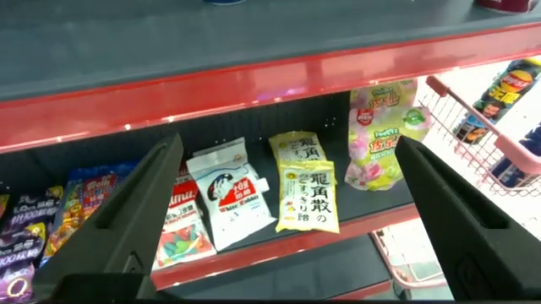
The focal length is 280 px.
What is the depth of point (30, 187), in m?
0.663
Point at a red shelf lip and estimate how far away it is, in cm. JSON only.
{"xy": [49, 119], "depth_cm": 23.4}
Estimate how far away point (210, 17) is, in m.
0.331
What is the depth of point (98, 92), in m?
0.237
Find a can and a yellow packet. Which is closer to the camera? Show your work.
Can: at (517, 79), depth ≈ 52.4 cm
Yellow packet: at (308, 211), depth ≈ 59.3 cm
Depths: 52.4 < 59.3
Closer: can
